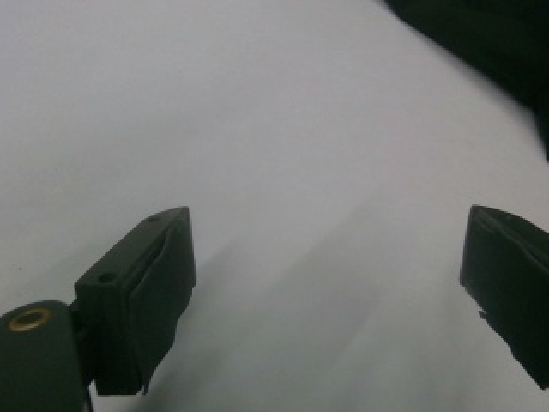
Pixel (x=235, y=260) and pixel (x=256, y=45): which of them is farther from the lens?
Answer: pixel (x=256, y=45)
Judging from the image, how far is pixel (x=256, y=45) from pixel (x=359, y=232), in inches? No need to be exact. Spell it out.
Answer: four inches
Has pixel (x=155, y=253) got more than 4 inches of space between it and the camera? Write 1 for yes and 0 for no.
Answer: 0
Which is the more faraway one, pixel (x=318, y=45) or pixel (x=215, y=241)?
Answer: pixel (x=318, y=45)
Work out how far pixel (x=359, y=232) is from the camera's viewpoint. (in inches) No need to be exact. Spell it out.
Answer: five inches
